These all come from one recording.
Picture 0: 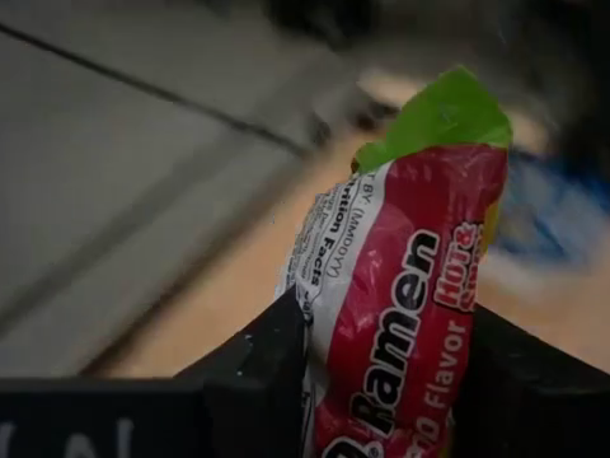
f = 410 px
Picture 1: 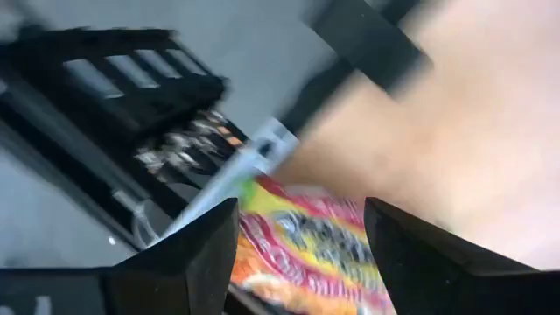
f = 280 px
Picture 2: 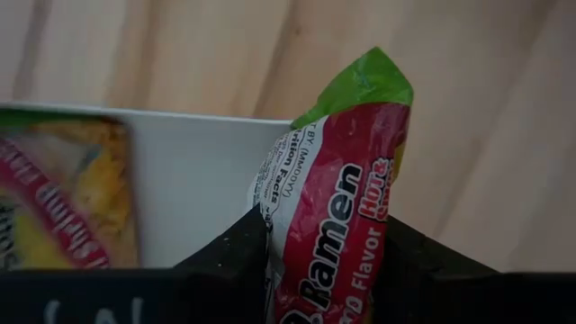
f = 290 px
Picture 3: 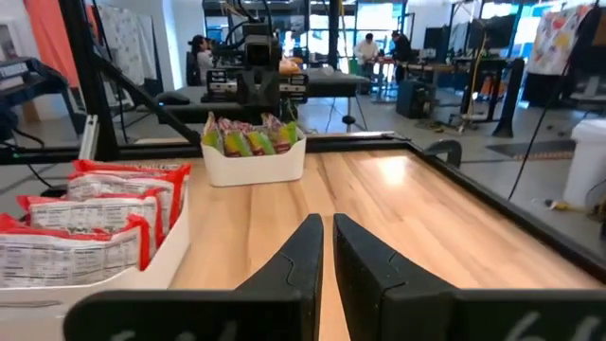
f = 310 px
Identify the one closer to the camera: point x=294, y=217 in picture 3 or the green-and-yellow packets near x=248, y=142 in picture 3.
point x=294, y=217 in picture 3
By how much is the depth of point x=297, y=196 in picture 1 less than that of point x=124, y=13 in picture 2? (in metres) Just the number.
0.03
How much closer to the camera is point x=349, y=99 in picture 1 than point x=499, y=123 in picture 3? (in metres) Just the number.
3.76
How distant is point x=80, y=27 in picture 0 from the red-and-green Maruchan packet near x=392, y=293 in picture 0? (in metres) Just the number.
3.93
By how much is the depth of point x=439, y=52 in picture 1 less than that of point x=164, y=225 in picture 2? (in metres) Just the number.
0.06
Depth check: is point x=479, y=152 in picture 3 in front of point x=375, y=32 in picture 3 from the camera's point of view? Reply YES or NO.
YES
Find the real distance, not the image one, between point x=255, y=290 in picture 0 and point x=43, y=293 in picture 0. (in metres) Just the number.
1.42
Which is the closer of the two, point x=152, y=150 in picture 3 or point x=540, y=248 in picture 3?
point x=540, y=248 in picture 3
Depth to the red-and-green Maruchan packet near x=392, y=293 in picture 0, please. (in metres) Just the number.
0.07
